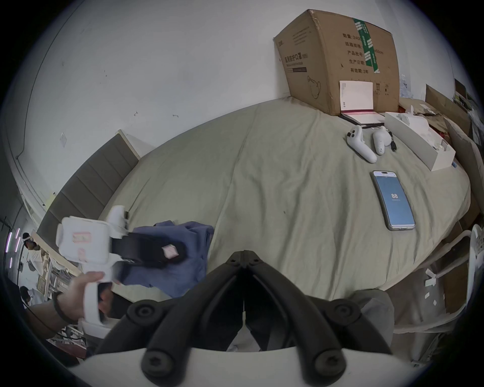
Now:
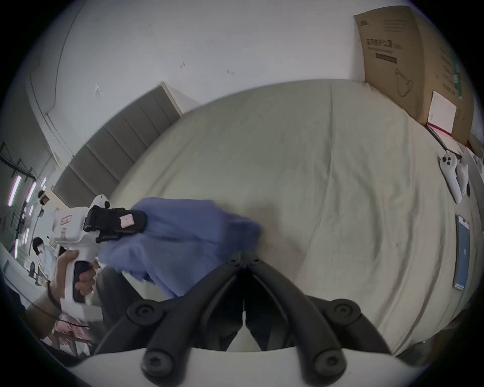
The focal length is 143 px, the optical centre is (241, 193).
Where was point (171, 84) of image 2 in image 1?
[128, 132]
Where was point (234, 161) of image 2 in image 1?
[177, 189]
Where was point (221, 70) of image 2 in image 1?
[168, 114]
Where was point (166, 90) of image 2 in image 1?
[124, 137]
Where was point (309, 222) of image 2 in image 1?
[219, 213]
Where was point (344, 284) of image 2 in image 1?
[244, 243]
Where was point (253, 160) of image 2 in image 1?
[188, 186]
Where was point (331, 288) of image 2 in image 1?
[235, 247]
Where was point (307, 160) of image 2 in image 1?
[221, 177]
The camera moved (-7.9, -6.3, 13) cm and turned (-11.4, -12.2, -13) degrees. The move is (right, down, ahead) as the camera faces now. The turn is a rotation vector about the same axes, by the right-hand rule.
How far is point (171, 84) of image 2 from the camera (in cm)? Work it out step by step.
Match in image 1: (128, 132)
Lens distortion: too large to triangulate
Depth ≈ 89.1 cm
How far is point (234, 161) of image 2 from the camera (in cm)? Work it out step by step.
Match in image 1: (177, 189)
Lens distortion: too large to triangulate
Depth ≈ 32.3 cm
